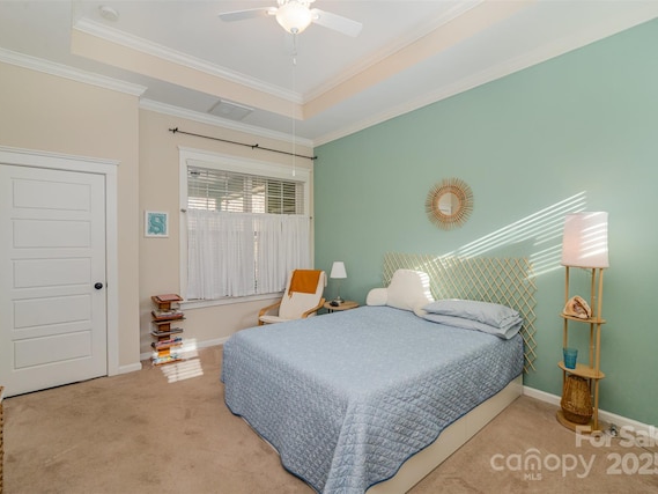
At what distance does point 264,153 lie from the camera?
4430 mm

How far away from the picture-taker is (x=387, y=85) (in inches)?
124

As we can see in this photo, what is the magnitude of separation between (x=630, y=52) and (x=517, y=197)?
112 cm

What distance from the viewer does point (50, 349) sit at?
2.83 m

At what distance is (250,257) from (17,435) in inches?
102

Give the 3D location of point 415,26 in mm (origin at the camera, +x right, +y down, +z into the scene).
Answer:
(700, -1788, 2663)

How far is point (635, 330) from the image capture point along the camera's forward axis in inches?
86.8

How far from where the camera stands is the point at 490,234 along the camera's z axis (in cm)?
293

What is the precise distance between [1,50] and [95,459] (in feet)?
10.2

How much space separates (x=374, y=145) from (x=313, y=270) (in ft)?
6.01

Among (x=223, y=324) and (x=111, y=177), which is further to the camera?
(x=223, y=324)

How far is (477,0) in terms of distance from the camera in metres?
2.34

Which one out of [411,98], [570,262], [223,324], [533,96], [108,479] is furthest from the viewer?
[223,324]

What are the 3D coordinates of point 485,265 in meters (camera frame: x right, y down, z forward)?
(1.40, 0.17, 2.96)

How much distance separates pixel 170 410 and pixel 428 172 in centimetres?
316

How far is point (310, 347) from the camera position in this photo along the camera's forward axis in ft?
7.06

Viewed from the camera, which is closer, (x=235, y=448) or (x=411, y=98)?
(x=235, y=448)

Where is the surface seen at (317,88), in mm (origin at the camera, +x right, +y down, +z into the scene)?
(-134, -1800, 3723)

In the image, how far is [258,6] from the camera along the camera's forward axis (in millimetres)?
2413

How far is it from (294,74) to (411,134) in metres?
1.40

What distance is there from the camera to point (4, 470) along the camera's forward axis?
5.97ft

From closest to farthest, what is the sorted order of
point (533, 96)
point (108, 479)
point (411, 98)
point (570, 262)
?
point (108, 479) < point (570, 262) < point (533, 96) < point (411, 98)

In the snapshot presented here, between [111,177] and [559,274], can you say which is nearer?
[559,274]
